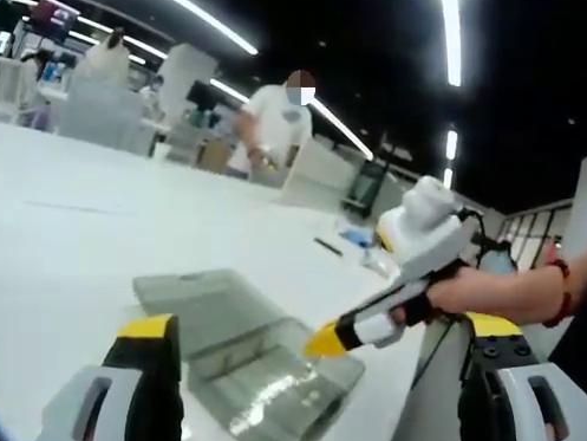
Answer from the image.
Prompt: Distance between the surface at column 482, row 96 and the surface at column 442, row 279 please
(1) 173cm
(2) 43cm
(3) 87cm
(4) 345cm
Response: 4

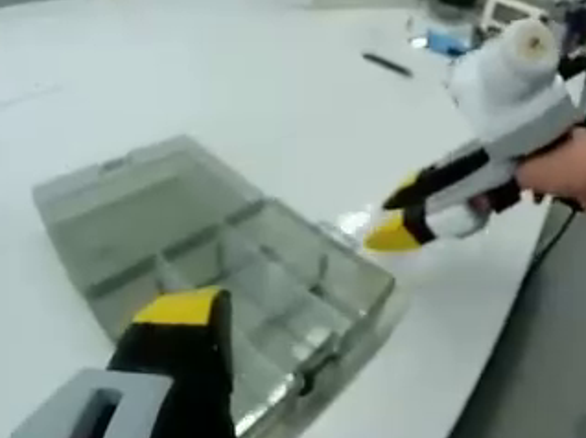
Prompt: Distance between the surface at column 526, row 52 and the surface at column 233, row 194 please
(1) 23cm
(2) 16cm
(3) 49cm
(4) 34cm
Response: 1

